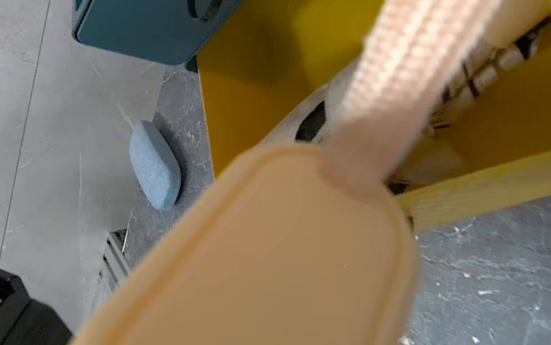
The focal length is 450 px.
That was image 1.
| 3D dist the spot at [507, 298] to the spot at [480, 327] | 2.3 cm. |
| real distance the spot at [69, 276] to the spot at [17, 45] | 37.3 cm. |
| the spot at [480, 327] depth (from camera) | 29.2 cm. |
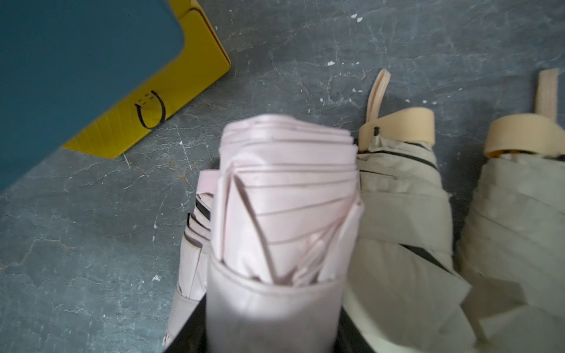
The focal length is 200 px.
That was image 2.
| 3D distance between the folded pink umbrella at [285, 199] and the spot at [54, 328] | 35.9 cm. |
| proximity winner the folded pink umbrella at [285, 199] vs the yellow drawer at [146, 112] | The folded pink umbrella. |
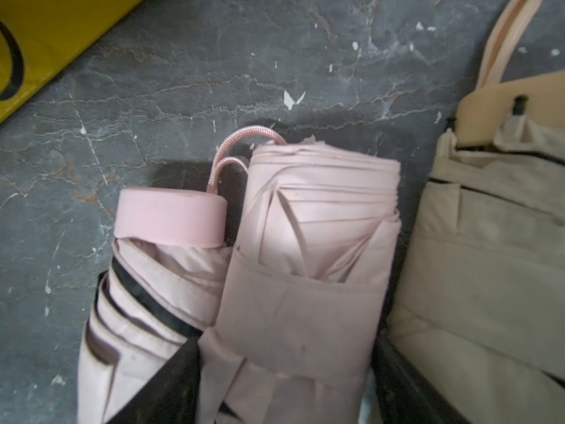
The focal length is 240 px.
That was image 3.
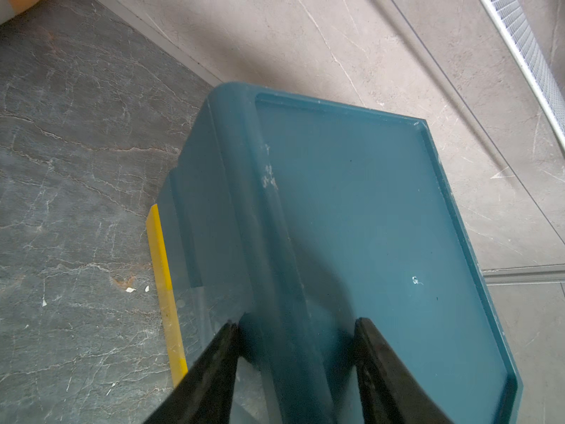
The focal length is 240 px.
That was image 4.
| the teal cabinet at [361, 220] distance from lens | 11.8 cm. |
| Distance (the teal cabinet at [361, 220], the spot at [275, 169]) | 5.2 cm. |
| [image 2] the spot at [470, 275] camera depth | 12.3 cm. |
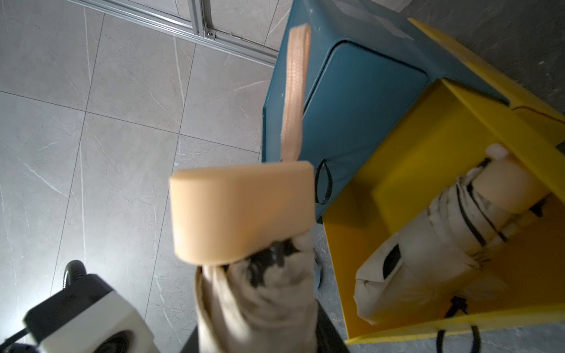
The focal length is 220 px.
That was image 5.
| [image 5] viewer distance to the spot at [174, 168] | 63.7 cm. |
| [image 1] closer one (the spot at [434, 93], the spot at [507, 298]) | The spot at [434, 93]. |
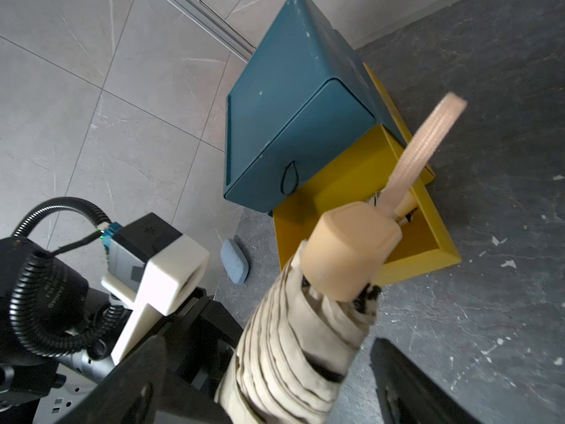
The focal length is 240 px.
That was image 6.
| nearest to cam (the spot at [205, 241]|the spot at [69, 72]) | The spot at [69, 72]. |
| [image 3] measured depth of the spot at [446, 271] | 8.4 cm. |
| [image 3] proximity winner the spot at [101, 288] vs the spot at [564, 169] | The spot at [564, 169]. |
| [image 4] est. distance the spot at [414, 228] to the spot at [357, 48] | 26.5 cm. |
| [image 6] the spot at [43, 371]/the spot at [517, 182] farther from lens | The spot at [517, 182]. |
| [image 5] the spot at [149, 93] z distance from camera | 62.4 cm. |
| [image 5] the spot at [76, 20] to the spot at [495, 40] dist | 90.9 cm. |
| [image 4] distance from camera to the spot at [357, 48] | 30.1 cm. |
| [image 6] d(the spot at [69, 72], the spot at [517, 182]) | 82.2 cm. |
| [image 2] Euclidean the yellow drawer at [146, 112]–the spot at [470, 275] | 30.4 cm. |
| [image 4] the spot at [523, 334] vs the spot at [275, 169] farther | The spot at [523, 334]. |
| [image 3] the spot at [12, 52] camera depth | 12.0 cm. |
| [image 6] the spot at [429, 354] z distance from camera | 28.6 cm. |
